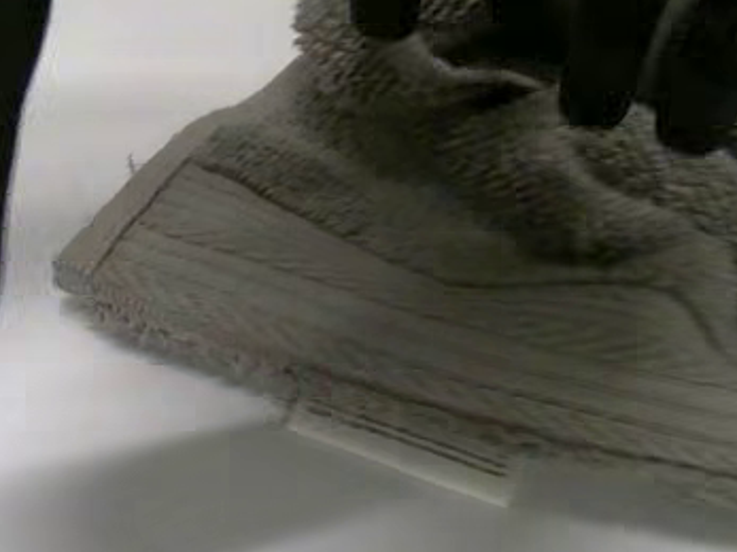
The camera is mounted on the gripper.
What's the z-distance of the spot at pixel (444, 461) from the camera? 17.0 cm
What depth does the camera see the spot at pixel (493, 455) at? 17.1 cm
Estimate the real-world distance between the spot at pixel (387, 459) and the spot at pixel (493, 455). 2.2 cm
how far away is the spot at pixel (578, 499) from the camera in this shot 16.9 cm
Along the viewing direction, how far away is the spot at pixel (413, 440)? 17.2 cm
